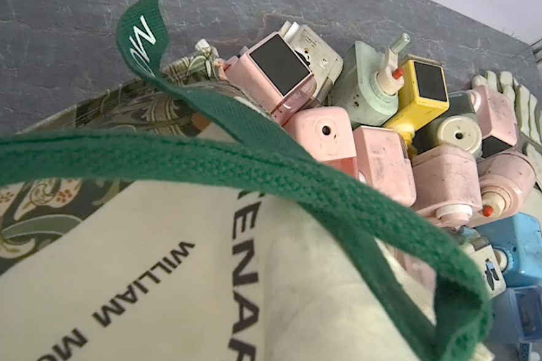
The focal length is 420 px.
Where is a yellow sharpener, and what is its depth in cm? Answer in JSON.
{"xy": [422, 97], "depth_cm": 42.2}
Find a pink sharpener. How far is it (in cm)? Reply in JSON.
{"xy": [385, 169], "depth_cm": 38.8}
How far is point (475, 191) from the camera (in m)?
0.438
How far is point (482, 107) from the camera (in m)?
0.559
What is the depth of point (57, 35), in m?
0.352
